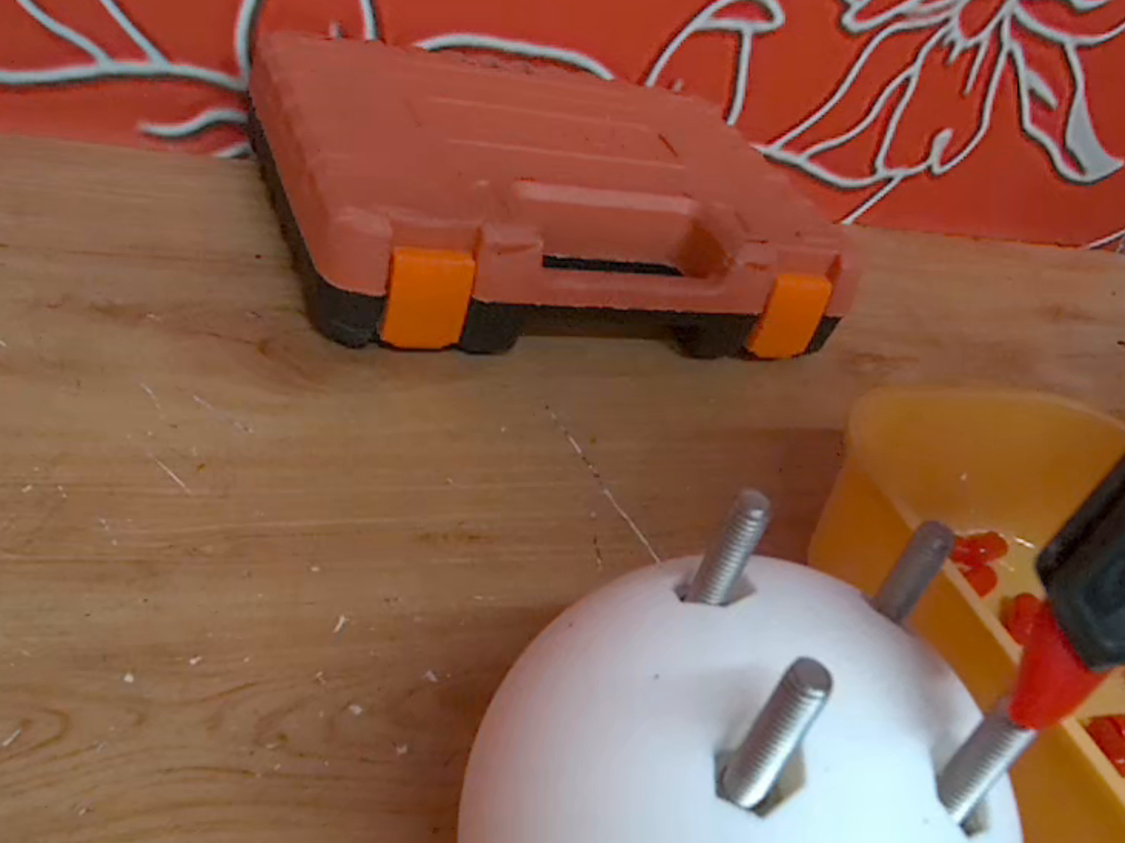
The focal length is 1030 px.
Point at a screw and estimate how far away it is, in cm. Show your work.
Location: (793, 707)
Edges: (730, 801), (820, 666)
Span in the image = √((820 − 730)² + (801 − 666)²) = 162 px
True span ≈ 2.7 cm
Depth = focal length × true span / span in the image = 1030 × 2.7 / 162 = 17.2 cm
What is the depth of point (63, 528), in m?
0.320
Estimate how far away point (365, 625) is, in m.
0.325
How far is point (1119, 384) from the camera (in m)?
0.618
